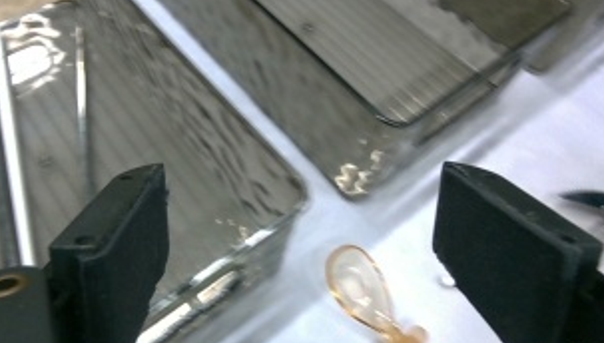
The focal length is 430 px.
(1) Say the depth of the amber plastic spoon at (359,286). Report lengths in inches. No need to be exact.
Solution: 9 in.
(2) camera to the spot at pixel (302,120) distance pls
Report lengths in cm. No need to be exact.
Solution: 25 cm.
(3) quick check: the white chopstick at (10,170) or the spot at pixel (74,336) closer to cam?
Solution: The spot at pixel (74,336).
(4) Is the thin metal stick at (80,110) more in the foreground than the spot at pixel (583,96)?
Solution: Yes.
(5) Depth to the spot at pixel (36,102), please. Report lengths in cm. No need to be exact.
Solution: 26 cm.
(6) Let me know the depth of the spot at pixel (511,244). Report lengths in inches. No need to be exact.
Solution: 3 in.
